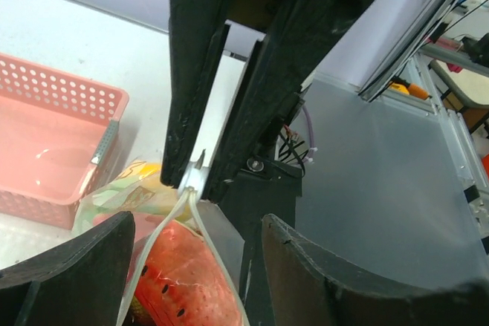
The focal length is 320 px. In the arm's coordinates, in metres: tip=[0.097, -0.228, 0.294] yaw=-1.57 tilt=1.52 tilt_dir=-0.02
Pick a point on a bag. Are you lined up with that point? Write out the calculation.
Bag: pixel (180, 284)
Going straight down, the gripper lands at: (197, 218)
Offset right in the image ≈ 0.009 m (as if seen from straight overhead; perspective puts the point's pixel left of the landing spot)
Offset up in the image ≈ -0.002 m
Image right, in the arm's axes = (cos(yaw), sin(yaw)) = (cos(-1.57), sin(-1.57)) = (0.001, -1.000)
Image up, in the arm's axes = (-sin(yaw), cos(yaw)) = (1.000, 0.001)
Move = offset right · image right + offset up · image up = 0.009 · (0.001, -1.000) + (-0.002) · (1.000, 0.001) = (-0.002, -0.009) m
Target = tip + move = (0.097, -0.228) + (-0.002, -0.009) = (0.095, -0.237) m
Distance to move = √((-0.002)² + (-0.009)²) = 0.009 m
Lined up (within 0.02 m)? 0.009 < 0.02, so yes
